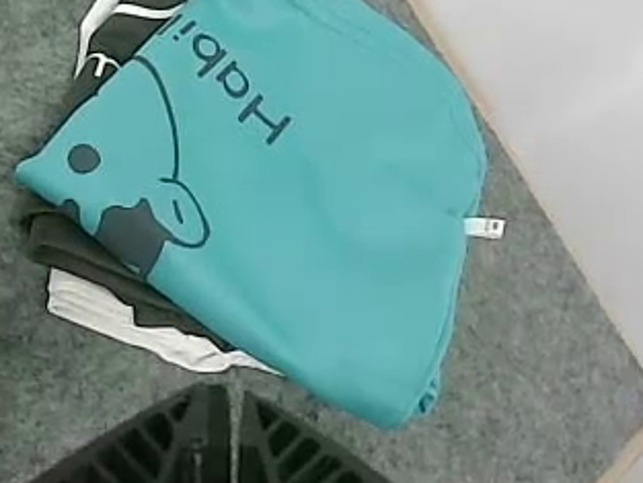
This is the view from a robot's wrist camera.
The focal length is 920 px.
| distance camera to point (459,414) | 0.40 meters |
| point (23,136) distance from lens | 0.33 meters |
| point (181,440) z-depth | 0.12 meters |
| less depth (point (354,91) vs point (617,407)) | Point (354,91) |
